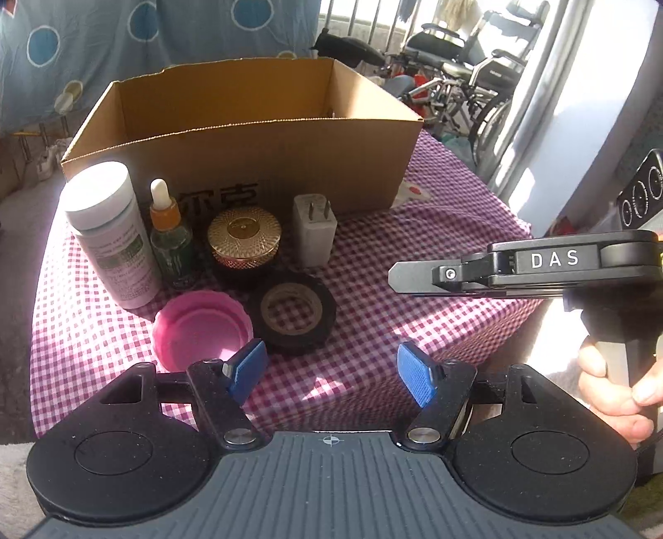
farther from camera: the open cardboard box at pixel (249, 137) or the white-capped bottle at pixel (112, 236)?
open cardboard box
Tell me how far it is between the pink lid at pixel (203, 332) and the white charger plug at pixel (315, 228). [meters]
0.108
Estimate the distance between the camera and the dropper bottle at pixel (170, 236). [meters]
0.179
